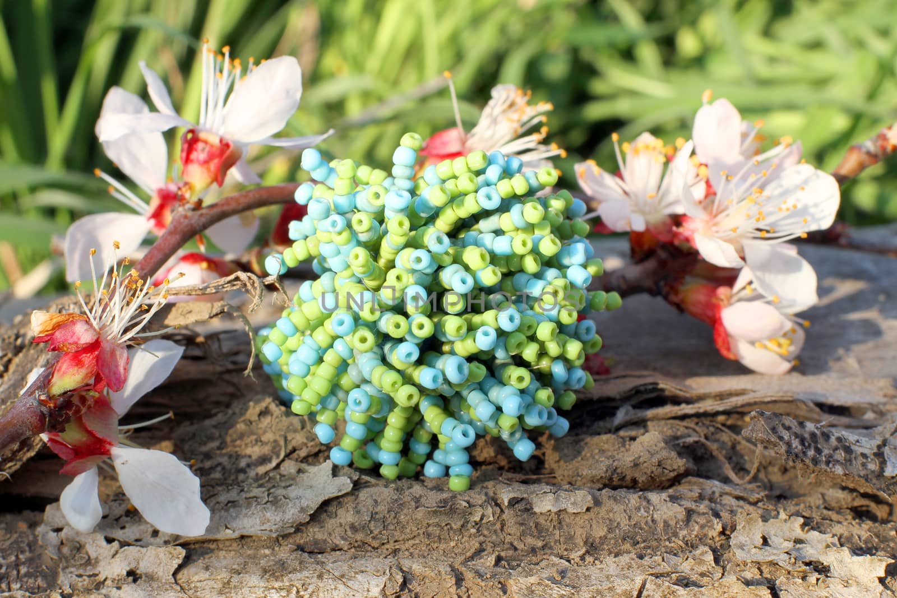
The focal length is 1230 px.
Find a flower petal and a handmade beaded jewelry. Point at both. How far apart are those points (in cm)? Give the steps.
Flower petal: at (134, 146), depth ≈ 13.8 cm
Handmade beaded jewelry: at (433, 310), depth ≈ 12.0 cm
Difference across the image ≈ 3.8 cm
Depth difference = 13.8 − 12.0 = 1.8 cm
Distance = √(difference across the image² + depth difference²) = √(3.8² + 1.8²) = 4.2 cm
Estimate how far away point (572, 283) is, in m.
0.121
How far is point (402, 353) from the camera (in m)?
0.114
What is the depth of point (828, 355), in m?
0.153
